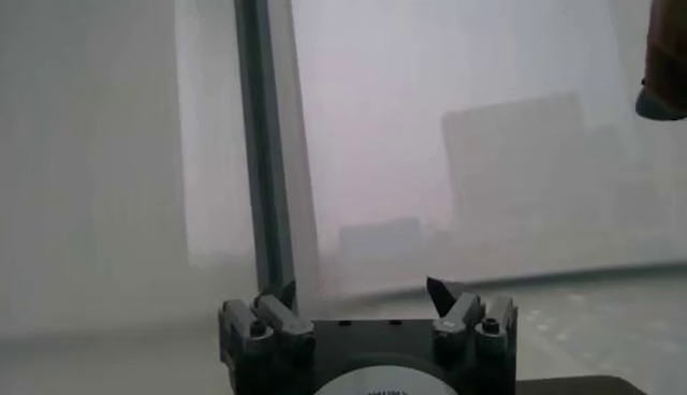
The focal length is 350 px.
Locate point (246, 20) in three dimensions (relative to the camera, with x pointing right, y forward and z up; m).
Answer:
(-0.272, 0.958, 0.499)

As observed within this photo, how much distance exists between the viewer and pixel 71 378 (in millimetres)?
941

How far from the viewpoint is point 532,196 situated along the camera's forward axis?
84.3 cm

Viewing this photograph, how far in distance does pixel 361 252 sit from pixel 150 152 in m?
0.643

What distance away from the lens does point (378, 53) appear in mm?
921

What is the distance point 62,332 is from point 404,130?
1.077 metres

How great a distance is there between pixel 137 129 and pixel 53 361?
67.4cm

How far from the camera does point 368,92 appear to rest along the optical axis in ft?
3.013

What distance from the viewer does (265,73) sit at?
943mm

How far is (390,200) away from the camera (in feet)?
2.931

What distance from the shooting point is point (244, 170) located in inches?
37.43

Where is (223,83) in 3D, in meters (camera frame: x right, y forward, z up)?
(-0.333, 0.959, 0.328)

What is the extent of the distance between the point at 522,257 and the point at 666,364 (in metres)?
0.353

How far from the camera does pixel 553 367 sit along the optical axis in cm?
77.7

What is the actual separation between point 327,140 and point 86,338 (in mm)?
850

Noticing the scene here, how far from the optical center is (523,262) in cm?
82.4

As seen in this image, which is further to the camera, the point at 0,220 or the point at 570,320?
the point at 0,220

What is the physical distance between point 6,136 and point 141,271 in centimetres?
57.4

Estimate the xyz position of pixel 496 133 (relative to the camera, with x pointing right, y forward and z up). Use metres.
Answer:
(0.370, 0.869, 0.173)

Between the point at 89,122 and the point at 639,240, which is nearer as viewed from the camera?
the point at 639,240

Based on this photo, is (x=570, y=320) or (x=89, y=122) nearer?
(x=570, y=320)
